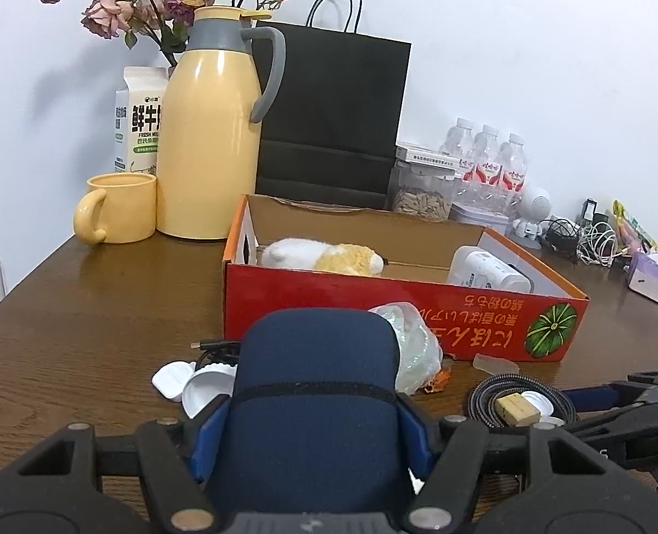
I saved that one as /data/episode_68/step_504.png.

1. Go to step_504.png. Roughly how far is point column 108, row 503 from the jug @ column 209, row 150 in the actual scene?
Approx. 47.4 cm
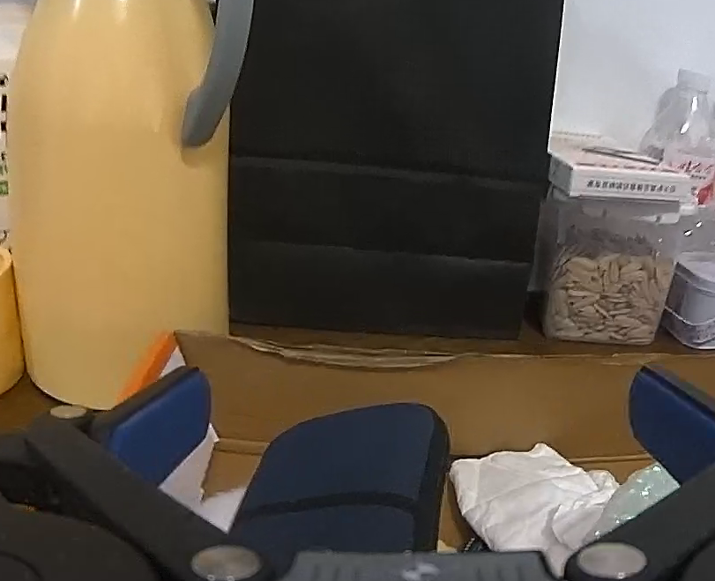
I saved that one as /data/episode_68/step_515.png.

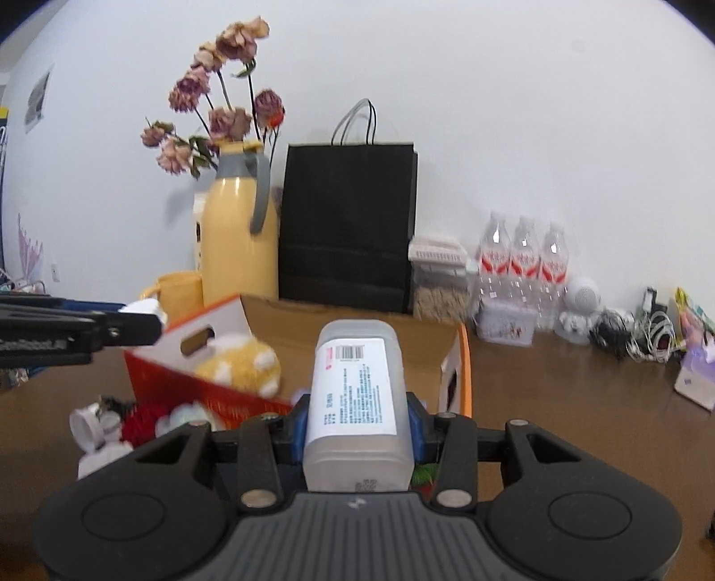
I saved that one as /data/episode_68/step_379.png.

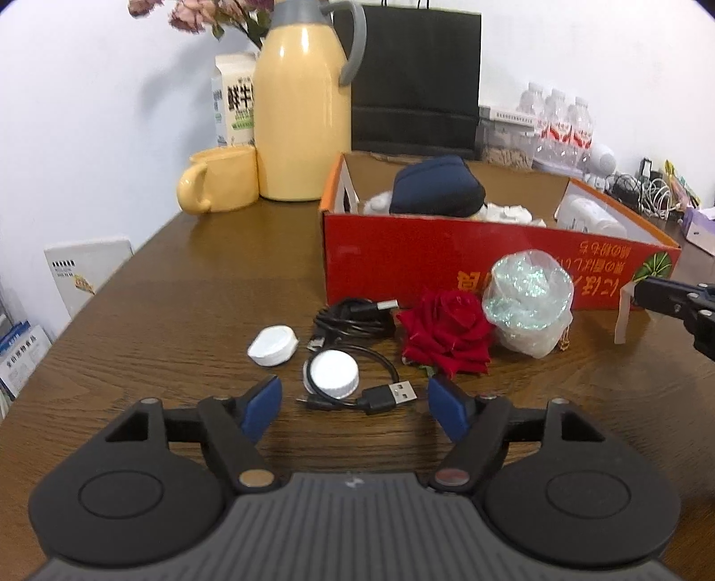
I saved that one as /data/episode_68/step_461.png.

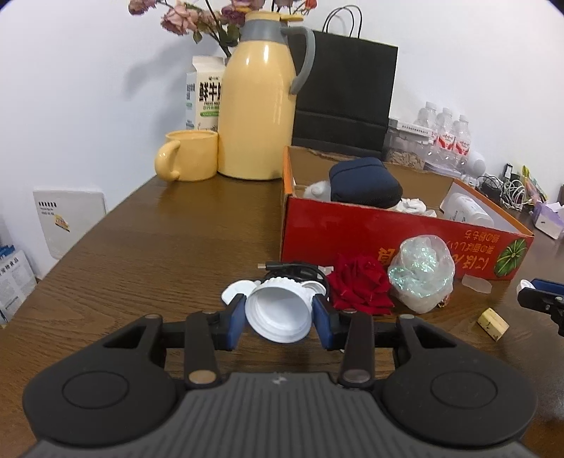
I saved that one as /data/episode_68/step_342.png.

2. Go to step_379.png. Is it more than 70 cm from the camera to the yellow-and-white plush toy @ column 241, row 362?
No
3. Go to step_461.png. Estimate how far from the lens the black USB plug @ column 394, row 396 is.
Approx. 16.4 cm
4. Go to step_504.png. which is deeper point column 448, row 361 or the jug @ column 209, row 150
The jug @ column 209, row 150
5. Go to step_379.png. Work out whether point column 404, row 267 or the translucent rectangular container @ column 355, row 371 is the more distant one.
Point column 404, row 267
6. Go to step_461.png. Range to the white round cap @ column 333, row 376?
Approx. 17.1 cm
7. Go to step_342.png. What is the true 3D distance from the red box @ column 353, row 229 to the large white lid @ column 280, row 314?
Approx. 10.3 cm
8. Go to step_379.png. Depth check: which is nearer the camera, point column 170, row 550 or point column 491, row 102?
Point column 170, row 550
